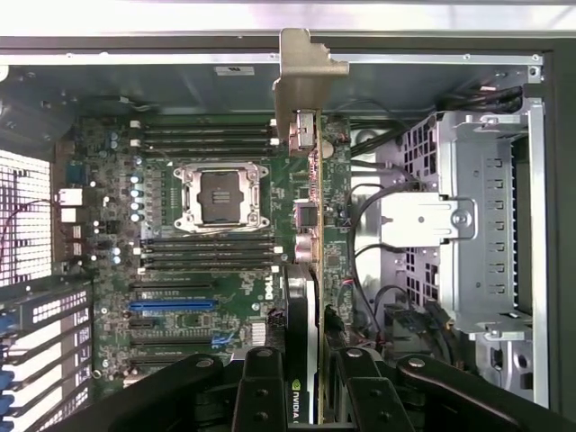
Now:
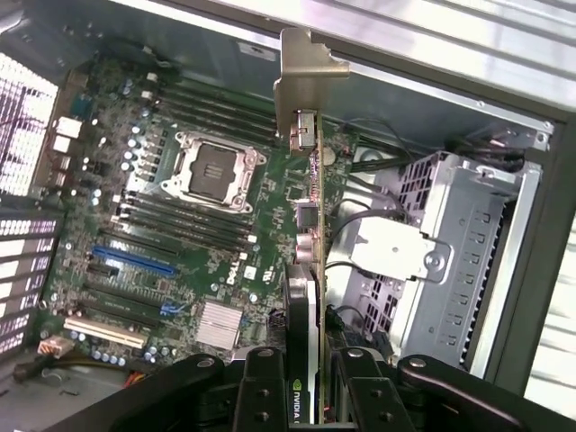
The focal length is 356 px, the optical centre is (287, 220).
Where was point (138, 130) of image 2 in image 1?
[136, 179]
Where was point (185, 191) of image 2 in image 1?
[200, 223]
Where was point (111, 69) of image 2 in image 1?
[92, 128]
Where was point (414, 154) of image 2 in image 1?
[408, 121]
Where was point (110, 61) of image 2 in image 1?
[88, 121]
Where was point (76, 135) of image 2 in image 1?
[79, 202]
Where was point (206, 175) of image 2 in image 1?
[215, 202]
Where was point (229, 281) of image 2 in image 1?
[267, 297]
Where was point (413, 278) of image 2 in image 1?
[446, 241]
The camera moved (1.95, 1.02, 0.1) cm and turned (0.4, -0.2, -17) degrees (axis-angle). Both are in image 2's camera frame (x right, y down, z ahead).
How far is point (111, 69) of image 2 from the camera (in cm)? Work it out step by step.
Match in image 1: (92, 128)
Lens distortion: small
Without the rotation = (92, 128) rotated by (-0.4, 0.2, 17) degrees = (129, 78)
Shift in x = 129 - 111 = 18 px
Pixels from centre = 129 - 287 = -158 px
Depth = (focal length · move right - pixels from centre · move ahead) / shift = (356 · 1.95 - (-158) · 0.1) / 18 = (694.2 - (-15.8)) / 18 = 710 / 18 = 39.4 cm
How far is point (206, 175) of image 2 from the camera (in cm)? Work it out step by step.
Match in image 1: (215, 202)
Lens distortion: small
Without the rotation = (215, 202) rotated by (-0.4, 0.2, 17) degrees = (224, 184)
Shift in x = 224 - 206 = 18 px
Pixels from centre = 224 - 287 = -63 px
Depth = (focal length · move right - pixels from centre · move ahead) / shift = (356 · 1.95 - (-63) · 0.1) / 18 = (694.2 - (-6.3)) / 18 = 700.5 / 18 = 38.9 cm
